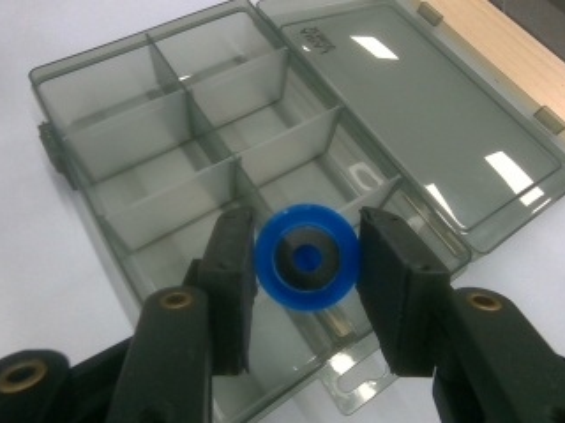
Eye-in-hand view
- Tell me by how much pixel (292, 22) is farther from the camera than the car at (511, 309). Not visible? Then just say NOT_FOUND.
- NOT_FOUND
